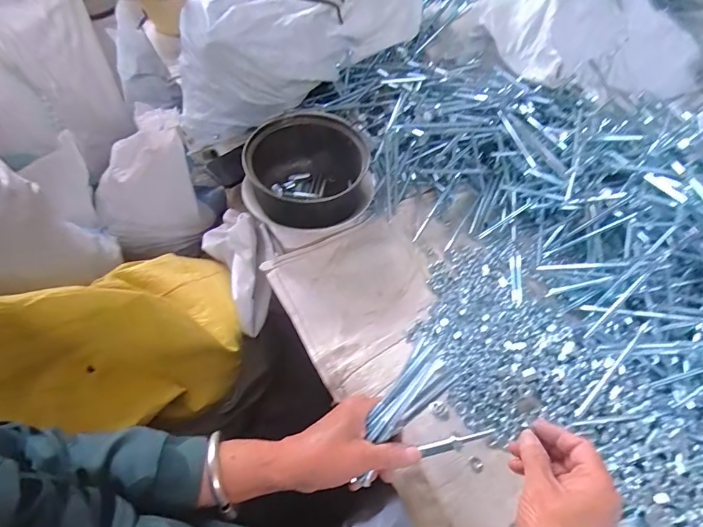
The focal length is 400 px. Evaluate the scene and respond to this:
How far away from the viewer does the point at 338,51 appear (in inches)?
27.82

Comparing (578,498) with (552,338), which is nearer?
(578,498)

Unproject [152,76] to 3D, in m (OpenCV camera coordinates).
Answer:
(-0.515, -0.486, 1.039)

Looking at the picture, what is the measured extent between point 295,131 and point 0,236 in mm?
390

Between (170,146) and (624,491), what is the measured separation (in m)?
0.832

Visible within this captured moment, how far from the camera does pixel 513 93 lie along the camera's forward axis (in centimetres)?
64.9

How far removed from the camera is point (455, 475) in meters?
0.420

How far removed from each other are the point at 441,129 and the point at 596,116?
23.7 cm

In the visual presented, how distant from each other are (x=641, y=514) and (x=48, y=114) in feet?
3.905

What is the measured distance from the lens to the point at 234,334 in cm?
62.1

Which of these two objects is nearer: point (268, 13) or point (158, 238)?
point (268, 13)

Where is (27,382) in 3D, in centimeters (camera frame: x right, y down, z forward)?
(-39.1, 14.4, 48.4)

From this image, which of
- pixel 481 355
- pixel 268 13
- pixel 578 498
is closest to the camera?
pixel 578 498

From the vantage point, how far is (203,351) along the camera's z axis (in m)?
0.585

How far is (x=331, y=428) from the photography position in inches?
14.79

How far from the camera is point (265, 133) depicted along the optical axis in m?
0.586

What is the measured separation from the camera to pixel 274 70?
2.087 ft

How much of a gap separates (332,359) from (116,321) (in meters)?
0.287

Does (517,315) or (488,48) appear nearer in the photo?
(517,315)

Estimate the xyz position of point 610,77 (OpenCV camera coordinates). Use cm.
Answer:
(48.7, -35.0, 75.5)

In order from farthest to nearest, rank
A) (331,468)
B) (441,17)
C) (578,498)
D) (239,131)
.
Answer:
(441,17) > (239,131) > (331,468) > (578,498)

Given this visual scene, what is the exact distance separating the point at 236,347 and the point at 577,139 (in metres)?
0.600

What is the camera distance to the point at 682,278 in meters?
0.511
